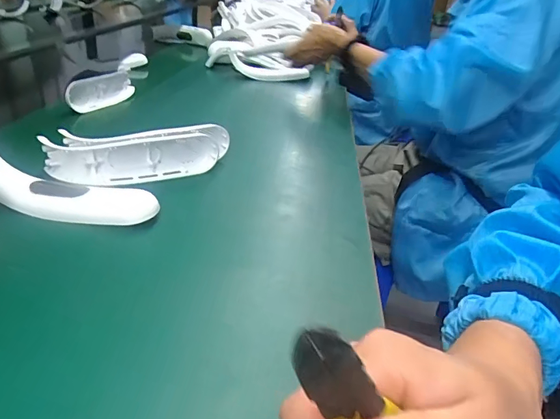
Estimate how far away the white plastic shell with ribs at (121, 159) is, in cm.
50.5
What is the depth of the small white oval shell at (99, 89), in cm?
75.7
